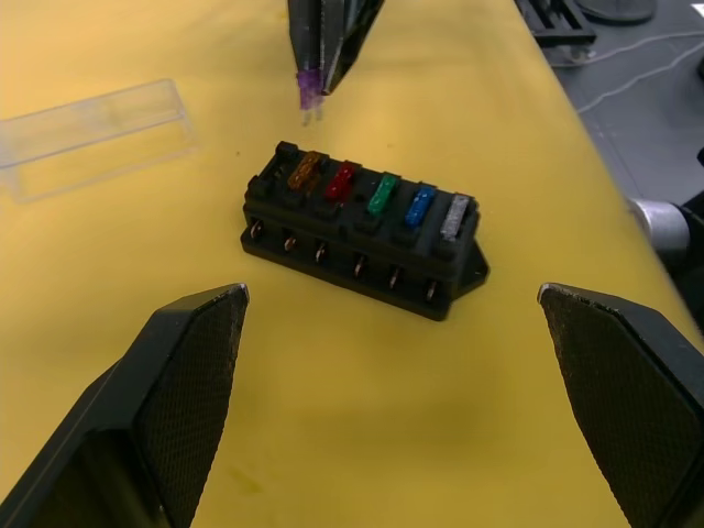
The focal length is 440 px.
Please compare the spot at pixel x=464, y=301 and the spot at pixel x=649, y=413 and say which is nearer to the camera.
Looks like the spot at pixel x=649, y=413.
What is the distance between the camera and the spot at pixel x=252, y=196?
Roughly 17.8cm from the viewpoint.
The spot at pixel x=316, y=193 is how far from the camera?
Somewhere near 17.8cm.
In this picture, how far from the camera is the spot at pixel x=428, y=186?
Around 17.2cm.
